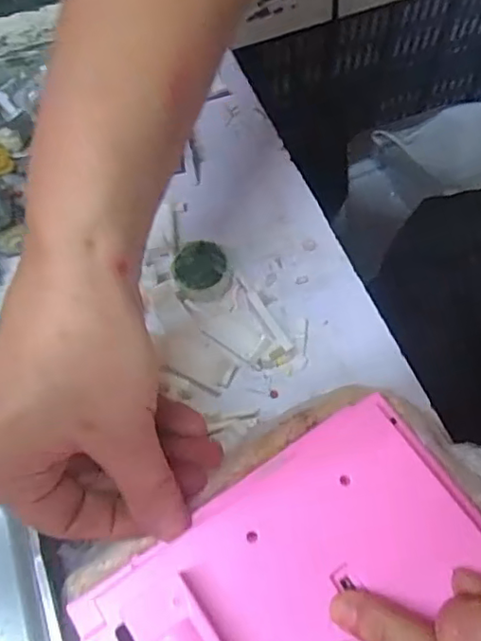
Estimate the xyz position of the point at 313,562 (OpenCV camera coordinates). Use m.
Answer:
(0.029, 0.096, 0.236)

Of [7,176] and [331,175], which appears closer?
[7,176]

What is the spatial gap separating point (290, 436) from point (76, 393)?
4.18 inches

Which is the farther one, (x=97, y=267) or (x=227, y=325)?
(x=227, y=325)

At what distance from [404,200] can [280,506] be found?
70.8 centimetres

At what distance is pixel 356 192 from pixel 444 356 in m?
0.482

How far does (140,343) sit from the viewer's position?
0.718ft

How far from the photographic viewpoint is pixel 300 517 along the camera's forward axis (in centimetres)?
24.2

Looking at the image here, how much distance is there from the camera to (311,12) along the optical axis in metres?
0.490

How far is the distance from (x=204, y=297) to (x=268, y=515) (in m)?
0.147

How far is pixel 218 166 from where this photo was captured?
1.304 feet

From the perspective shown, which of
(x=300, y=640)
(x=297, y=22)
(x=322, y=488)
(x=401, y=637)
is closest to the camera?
(x=401, y=637)

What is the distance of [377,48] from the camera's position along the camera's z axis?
1.044 metres

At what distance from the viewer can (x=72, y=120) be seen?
0.692ft

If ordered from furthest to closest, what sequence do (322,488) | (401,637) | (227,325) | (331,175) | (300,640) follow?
(331,175) → (227,325) → (322,488) → (300,640) → (401,637)

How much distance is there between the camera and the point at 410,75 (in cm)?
110.9

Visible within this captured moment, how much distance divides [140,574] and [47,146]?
161 mm

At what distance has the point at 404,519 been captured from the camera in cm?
24.2

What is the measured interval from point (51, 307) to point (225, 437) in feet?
0.456

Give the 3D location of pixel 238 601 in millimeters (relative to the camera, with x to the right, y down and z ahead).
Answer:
(0, 108, 229)

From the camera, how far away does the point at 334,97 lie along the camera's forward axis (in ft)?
3.612

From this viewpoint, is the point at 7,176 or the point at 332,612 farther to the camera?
the point at 7,176

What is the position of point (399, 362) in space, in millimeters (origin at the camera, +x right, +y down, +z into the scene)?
(89, 23, 330)
